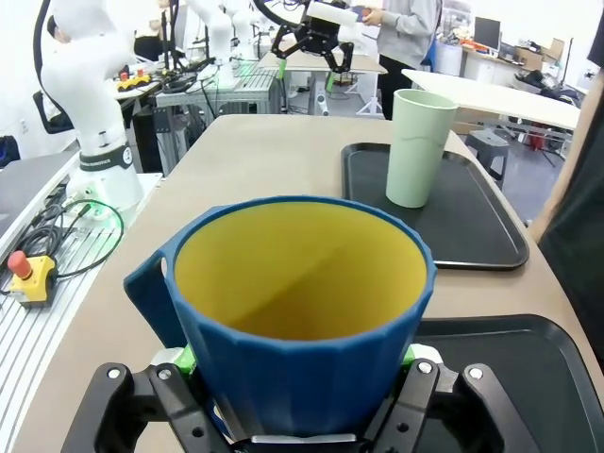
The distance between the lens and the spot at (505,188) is 2.29 m.
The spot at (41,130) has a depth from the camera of 2.25 m.
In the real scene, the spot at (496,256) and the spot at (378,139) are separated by 0.39 m, point to point.
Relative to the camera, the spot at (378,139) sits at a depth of 0.70 m.
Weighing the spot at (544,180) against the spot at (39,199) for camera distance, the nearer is the spot at (39,199).
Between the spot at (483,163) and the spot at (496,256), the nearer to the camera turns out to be the spot at (496,256).
